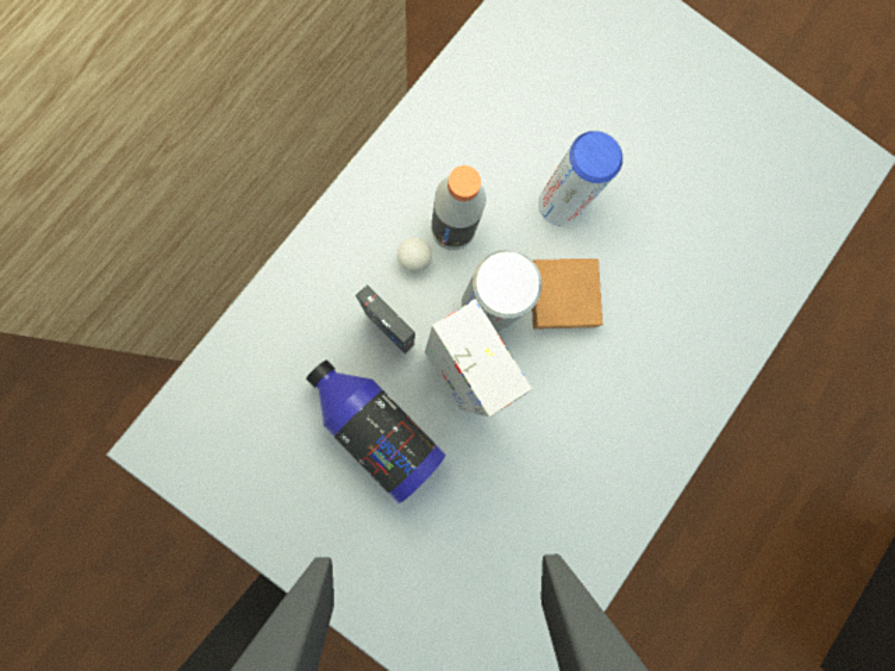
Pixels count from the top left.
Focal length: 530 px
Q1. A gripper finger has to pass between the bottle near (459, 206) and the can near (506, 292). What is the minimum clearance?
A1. 41 mm

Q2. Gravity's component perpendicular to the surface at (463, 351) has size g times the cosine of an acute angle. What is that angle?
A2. 0 deg

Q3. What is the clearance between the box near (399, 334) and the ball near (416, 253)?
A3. 51 mm

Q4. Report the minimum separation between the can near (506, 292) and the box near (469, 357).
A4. 23 mm

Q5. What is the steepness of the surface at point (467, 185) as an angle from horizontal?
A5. 1 deg

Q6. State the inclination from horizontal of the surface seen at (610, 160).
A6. 0 deg

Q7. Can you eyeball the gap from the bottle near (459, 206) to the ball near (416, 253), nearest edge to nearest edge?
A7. 13 mm

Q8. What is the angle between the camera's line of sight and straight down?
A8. 8 deg

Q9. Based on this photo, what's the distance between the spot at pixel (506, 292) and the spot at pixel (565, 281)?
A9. 134 mm

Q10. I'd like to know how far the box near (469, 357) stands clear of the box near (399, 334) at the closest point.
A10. 14 mm

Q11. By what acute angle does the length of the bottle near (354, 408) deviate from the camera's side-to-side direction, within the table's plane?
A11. 45 deg

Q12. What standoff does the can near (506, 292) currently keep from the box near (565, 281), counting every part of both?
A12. 16 mm

